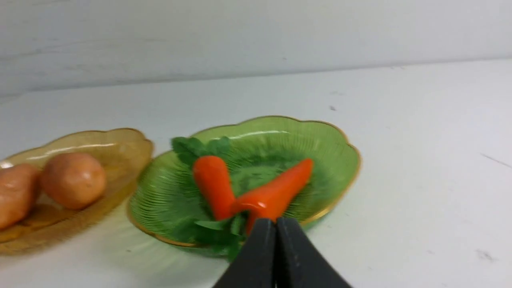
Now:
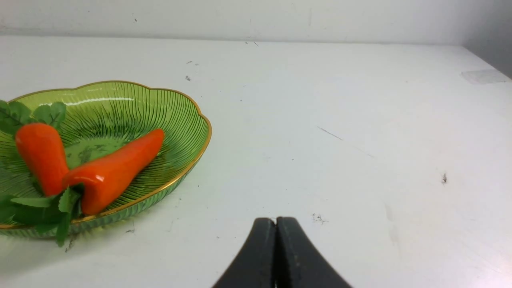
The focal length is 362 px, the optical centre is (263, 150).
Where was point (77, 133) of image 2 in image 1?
[237, 163]
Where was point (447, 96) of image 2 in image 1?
out of view
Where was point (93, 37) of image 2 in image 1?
[247, 77]
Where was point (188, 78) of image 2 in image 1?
[332, 108]
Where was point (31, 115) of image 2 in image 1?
[204, 148]
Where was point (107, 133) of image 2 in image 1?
[261, 163]
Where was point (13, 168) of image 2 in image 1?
[190, 193]
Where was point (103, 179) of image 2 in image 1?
[265, 206]
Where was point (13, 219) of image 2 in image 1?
[194, 239]
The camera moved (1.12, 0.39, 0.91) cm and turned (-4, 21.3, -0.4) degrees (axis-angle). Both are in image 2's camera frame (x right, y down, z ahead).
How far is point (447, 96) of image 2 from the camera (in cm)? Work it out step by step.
Match in image 1: out of view, so can't triangulate
Estimated depth ≈ 55.6 cm
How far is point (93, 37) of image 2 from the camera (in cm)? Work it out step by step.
Match in image 1: (247, 77)
Lens distortion: small
Corrected for the turn = (247, 77) rotated by (4, -21.3, 0.4) degrees = (102, 41)
Shift in x = 102 − 93 = 9 px, too small to triangulate
Estimated depth ≈ 72.1 cm
